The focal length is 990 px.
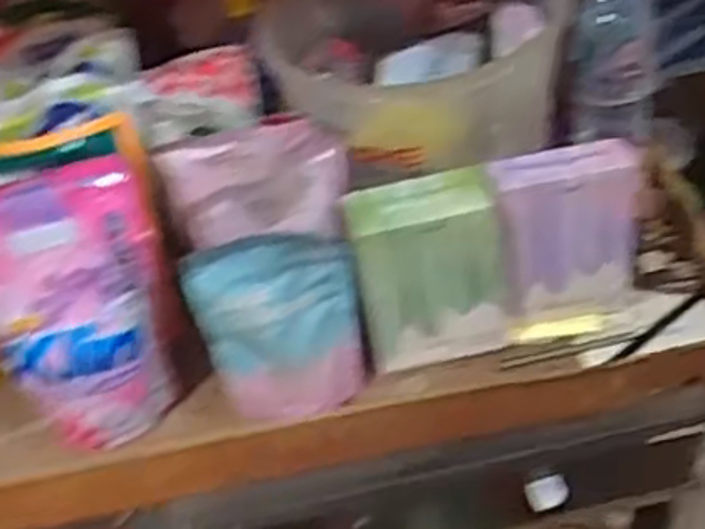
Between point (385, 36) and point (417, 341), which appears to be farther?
point (385, 36)

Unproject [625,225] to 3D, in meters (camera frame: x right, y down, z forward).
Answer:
(0.213, -0.030, 0.783)

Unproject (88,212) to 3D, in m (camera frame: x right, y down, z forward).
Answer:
(-0.192, -0.038, 0.719)

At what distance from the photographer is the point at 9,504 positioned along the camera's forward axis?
75.0 cm

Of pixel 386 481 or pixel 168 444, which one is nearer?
pixel 168 444

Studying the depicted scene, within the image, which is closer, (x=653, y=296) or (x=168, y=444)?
(x=168, y=444)

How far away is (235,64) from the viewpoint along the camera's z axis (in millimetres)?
875

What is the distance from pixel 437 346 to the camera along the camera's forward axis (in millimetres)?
815

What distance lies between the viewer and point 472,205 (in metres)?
0.739

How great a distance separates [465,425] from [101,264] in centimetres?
30.8

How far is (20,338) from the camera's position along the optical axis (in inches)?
28.66

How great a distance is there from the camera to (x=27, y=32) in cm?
88.5

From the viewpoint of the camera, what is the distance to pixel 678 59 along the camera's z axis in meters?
1.152

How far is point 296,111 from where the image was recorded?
80.8 cm

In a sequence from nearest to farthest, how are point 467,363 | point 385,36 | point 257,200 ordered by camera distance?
point 257,200 → point 467,363 → point 385,36

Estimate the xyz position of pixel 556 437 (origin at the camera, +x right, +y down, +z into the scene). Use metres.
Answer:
(0.171, 0.145, 0.837)

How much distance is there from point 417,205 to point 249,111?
0.782ft

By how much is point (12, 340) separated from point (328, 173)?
0.886 feet

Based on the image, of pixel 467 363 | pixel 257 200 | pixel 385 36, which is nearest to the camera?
pixel 257 200

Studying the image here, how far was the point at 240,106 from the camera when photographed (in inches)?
35.40

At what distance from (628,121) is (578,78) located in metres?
0.168

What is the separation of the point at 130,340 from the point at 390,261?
0.677 feet

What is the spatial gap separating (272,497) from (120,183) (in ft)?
0.939
